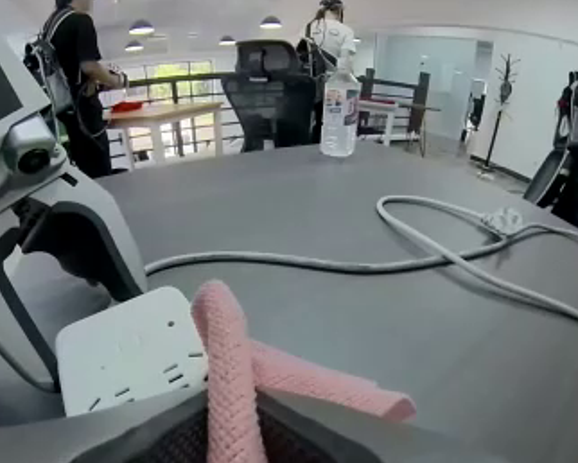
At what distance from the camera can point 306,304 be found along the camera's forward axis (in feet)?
0.667

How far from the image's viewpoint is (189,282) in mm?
211

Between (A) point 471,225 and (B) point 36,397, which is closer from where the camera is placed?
(B) point 36,397

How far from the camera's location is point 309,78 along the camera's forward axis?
1247mm

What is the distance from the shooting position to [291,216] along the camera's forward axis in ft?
1.090

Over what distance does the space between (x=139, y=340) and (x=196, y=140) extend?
3509mm

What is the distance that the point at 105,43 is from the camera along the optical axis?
3841 millimetres

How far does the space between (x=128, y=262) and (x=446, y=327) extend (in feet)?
0.777

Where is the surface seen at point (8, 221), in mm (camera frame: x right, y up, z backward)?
(-151, 8, -99)

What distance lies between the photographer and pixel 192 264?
233 millimetres

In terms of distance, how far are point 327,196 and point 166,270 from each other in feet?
0.836

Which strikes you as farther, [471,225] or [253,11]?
[253,11]

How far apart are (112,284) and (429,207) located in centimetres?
41.0

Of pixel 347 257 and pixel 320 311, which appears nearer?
pixel 320 311

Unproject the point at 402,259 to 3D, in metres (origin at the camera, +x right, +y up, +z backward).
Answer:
(0.114, -0.026, -0.267)

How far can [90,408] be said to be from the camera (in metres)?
0.085

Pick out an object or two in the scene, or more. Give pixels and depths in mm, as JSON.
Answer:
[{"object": "strip", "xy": [128, 349], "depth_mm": 117}]

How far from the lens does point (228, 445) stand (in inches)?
2.57
